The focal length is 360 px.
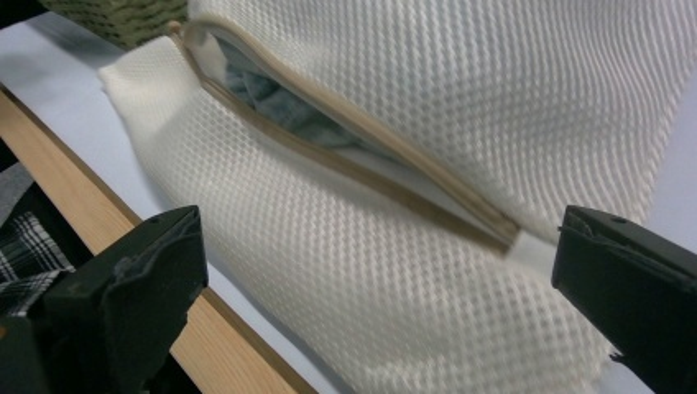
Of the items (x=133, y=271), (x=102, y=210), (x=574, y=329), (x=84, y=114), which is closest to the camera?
(x=133, y=271)

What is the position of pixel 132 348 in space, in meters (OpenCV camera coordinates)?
(-0.036, 0.025, 0.059)

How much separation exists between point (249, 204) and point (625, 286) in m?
0.145

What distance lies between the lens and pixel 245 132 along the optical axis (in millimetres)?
187

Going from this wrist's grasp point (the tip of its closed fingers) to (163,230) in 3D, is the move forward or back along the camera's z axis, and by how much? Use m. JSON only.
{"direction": "back", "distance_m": 0.039}

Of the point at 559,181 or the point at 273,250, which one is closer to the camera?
the point at 559,181

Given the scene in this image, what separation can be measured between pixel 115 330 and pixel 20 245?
41.0 cm

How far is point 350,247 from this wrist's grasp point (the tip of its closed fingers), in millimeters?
41

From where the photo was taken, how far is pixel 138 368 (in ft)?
0.198

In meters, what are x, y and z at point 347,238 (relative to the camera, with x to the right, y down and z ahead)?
(0.000, 0.018, 0.152)

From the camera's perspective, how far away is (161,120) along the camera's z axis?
243mm

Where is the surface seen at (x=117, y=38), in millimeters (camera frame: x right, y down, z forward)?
(-219, -150, 337)

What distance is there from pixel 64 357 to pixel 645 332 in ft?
0.314

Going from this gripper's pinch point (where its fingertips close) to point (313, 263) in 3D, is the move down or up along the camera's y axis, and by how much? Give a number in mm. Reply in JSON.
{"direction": "down", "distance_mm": 22}

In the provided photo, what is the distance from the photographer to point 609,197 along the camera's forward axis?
13.6 cm

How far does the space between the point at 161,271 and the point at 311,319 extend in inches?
3.61

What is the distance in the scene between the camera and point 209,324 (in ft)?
0.565

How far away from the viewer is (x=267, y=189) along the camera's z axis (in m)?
0.173

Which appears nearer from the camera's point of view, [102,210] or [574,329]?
[574,329]

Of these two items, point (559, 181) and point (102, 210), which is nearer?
point (559, 181)

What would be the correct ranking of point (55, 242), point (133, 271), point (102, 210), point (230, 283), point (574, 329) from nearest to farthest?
point (133, 271)
point (574, 329)
point (230, 283)
point (102, 210)
point (55, 242)

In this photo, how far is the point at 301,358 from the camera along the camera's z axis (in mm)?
157

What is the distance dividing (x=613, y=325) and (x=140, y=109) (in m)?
0.296

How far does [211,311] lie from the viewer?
17.6 cm

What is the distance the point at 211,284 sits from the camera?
0.603 ft

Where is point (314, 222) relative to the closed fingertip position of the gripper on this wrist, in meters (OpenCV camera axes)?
(-0.023, 0.005, 0.046)

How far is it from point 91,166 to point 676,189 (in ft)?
1.169
